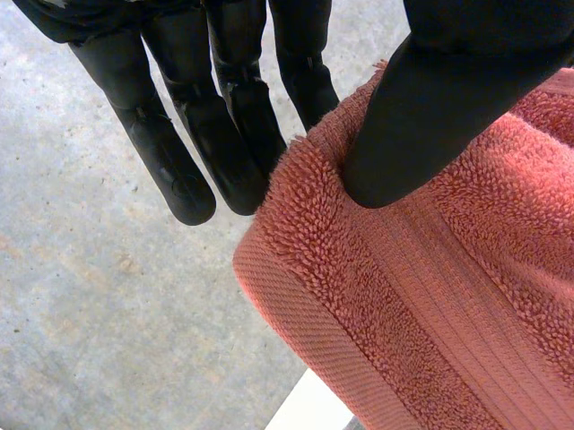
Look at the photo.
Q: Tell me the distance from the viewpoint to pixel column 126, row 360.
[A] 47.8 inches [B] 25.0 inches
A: B
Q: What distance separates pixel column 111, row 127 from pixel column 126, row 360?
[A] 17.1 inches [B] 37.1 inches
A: A
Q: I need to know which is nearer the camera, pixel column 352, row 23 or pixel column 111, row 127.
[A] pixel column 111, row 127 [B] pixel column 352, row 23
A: A
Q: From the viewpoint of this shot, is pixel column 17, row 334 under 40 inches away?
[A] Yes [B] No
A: A
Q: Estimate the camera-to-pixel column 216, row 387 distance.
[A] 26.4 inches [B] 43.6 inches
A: A
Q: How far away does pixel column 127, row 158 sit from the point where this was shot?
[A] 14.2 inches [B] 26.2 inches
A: B
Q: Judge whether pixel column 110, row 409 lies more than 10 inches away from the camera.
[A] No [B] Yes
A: B
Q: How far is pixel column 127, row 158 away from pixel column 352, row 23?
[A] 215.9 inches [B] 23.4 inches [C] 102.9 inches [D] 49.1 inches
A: B
